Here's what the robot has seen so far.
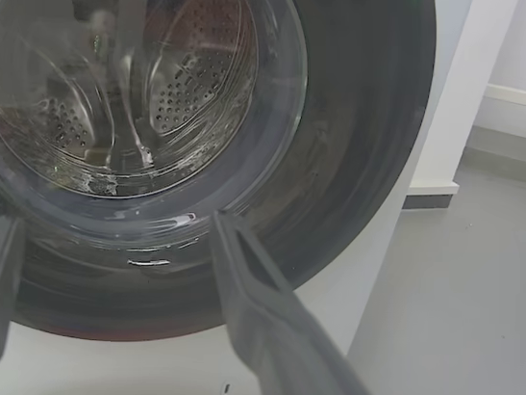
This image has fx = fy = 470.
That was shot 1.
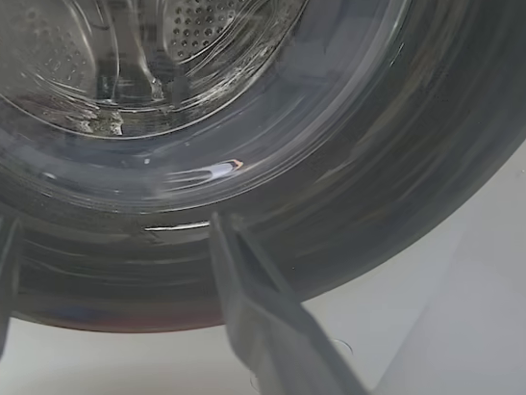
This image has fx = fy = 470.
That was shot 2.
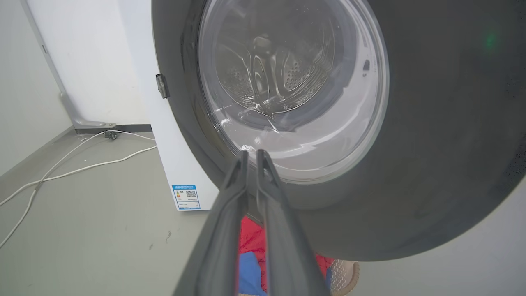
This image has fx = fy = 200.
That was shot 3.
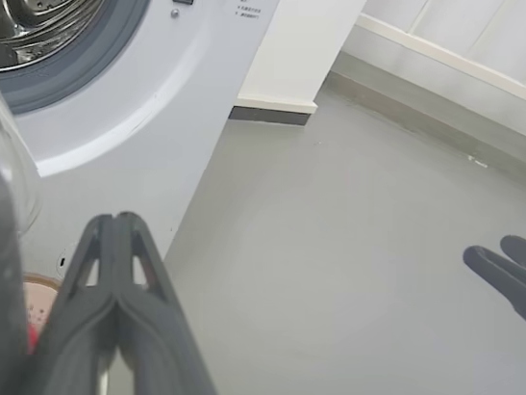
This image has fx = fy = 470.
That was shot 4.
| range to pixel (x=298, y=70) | 53.9 inches |
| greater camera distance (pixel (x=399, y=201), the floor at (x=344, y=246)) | Pixel (x=399, y=201) |
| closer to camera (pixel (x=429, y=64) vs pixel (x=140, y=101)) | Pixel (x=140, y=101) |
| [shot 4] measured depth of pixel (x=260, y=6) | 19.1 inches |
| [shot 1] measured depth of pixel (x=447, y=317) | 40.8 inches |
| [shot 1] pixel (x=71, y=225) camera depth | 17.9 inches |
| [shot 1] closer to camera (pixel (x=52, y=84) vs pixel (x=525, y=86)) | Pixel (x=52, y=84) |
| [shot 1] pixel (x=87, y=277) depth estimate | 17.3 inches |
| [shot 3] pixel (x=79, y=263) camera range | 21.3 inches |
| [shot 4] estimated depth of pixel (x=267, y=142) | 52.1 inches |
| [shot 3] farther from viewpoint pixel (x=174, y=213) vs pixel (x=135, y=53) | Pixel (x=174, y=213) |
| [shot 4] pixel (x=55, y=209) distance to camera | 21.9 inches |
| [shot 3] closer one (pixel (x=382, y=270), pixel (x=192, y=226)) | Pixel (x=382, y=270) |
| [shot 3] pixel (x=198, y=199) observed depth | 24.7 inches |
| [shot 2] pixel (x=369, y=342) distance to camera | 21.6 inches |
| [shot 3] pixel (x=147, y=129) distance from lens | 44.7 inches |
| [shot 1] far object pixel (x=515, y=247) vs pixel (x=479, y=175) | Pixel (x=479, y=175) |
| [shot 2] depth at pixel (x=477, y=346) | 30.4 inches |
